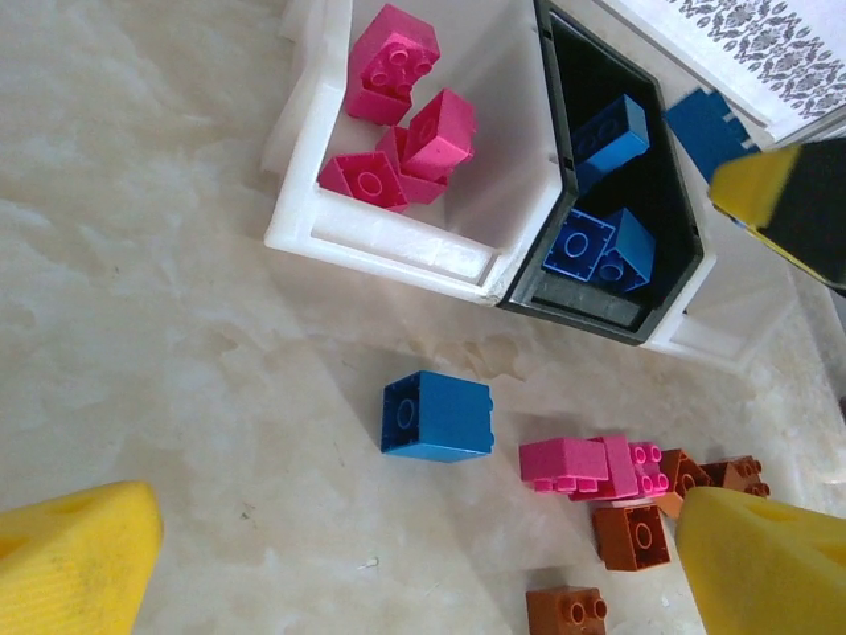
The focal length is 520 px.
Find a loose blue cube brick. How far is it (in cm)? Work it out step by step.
Location: (436, 416)
Edge pixels: (382, 416), (492, 416)
Size in pixels = 492 - 382 = 110 px
Real size ≈ 5.0 cm
Distance from the camera = focal length · real size / size in pixels = 520 · 5.0 / 110 = 23.6 cm
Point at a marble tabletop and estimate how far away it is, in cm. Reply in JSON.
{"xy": [159, 357], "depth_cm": 19.6}
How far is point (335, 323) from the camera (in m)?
0.24
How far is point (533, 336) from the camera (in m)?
0.32
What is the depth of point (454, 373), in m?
0.27
